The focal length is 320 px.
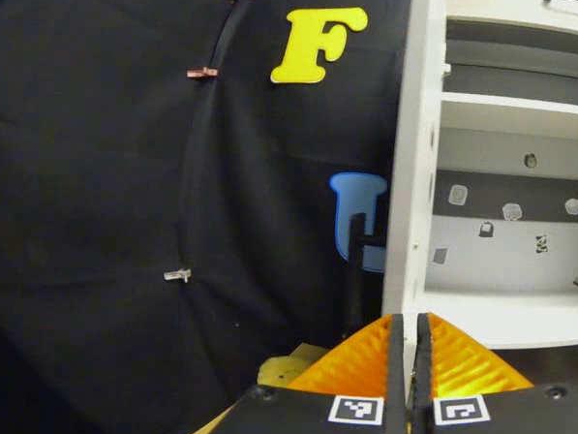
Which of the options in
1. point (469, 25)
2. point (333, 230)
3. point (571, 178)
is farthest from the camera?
point (333, 230)

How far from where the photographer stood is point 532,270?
0.59 meters

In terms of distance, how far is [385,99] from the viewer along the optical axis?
739mm

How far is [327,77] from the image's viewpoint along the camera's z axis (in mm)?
805

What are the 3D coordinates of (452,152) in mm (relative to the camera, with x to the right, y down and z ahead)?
(387, -173, 649)

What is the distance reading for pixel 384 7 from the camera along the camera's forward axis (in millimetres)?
704

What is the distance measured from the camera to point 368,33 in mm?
737

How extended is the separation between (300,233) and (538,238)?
642mm

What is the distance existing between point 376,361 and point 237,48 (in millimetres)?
1121

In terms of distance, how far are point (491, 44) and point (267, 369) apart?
1016 mm

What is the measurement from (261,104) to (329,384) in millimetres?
940

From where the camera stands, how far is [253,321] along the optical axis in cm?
99.6

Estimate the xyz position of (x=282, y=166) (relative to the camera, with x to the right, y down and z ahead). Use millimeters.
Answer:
(-23, -164, 897)

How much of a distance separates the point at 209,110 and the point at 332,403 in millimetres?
1036

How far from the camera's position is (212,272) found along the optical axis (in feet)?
3.40

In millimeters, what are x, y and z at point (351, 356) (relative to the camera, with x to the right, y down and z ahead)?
(19, 61, 107)

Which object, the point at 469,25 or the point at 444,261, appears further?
the point at 444,261

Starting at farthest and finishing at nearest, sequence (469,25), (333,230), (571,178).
(333,230) → (571,178) → (469,25)

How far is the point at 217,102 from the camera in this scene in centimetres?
97.4

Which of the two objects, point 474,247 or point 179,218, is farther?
point 179,218

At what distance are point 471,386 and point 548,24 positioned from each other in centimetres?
56.4

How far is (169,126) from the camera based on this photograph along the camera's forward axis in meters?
0.93
